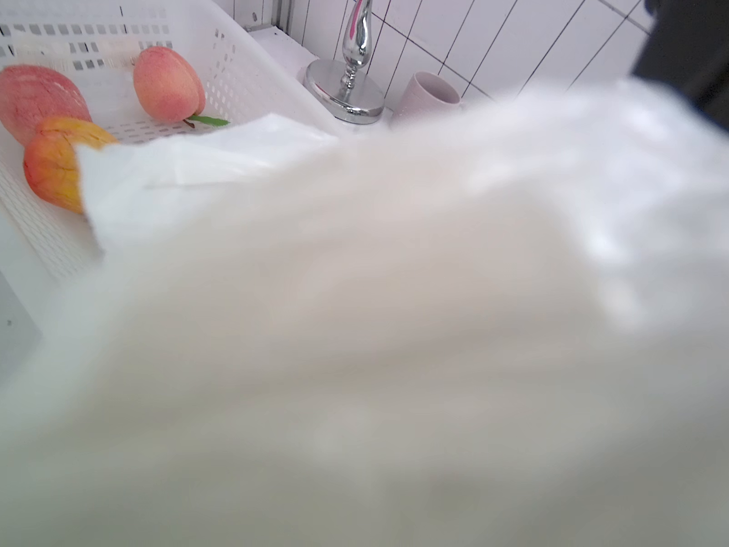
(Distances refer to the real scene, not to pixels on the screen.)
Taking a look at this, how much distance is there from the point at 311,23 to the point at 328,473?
74.8 cm

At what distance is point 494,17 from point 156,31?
478mm

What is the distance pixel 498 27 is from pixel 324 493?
0.633 m

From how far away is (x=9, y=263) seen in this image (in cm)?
14.5

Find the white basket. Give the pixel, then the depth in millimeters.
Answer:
(236, 71), 362 millimeters

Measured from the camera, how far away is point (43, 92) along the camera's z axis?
0.820 ft

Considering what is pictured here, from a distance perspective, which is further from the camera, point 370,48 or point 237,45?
point 370,48

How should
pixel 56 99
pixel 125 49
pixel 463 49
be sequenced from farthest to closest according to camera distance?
pixel 463 49 > pixel 125 49 > pixel 56 99

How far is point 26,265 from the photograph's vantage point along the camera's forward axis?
0.147 meters

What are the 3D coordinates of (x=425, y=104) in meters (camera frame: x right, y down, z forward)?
(0.097, -0.250, 0.487)

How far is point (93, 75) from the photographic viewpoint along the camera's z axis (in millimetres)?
310

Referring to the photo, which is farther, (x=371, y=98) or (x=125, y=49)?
(x=371, y=98)

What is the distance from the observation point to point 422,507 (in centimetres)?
6.7

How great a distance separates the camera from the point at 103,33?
301mm

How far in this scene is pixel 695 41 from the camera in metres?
0.057

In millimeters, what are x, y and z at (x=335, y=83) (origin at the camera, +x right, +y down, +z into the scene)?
(-49, -306, 527)

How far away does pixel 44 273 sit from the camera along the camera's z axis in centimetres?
15.1
